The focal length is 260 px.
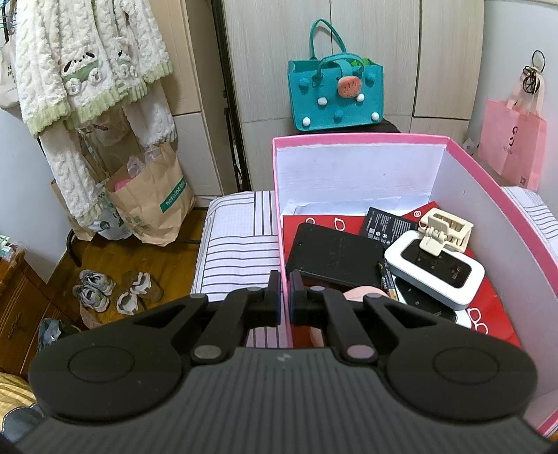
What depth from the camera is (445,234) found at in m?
0.207

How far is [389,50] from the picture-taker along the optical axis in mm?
753

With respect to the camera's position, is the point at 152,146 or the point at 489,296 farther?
the point at 152,146

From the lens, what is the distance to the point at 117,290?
96.1cm

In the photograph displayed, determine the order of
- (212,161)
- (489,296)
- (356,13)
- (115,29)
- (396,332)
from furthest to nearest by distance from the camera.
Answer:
(212,161), (356,13), (115,29), (489,296), (396,332)

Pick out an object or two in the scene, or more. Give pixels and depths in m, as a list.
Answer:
- white wifi router (435, 269): 0.199 m
- black case (334, 254): 0.232 m
- teal felt bag (334, 94): 0.707 m
- black battery (387, 223): 0.272 m
- pink box (355, 139): 0.247 m
- beige clip (446, 227): 0.205 m

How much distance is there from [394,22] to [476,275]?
3.023ft

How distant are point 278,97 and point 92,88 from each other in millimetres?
635

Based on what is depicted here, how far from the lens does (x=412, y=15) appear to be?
2.119ft

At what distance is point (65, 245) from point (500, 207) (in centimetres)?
162.1

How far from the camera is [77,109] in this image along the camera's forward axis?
0.498 metres

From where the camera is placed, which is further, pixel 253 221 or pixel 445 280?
pixel 253 221

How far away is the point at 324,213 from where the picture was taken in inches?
11.66

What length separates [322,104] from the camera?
2.371ft

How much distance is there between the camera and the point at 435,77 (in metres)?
0.810

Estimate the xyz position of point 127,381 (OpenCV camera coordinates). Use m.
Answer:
(-0.035, 0.038, 0.042)

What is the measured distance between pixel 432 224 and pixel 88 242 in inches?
64.91

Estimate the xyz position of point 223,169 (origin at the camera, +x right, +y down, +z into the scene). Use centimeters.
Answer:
(-28.5, -22.3, 123.9)
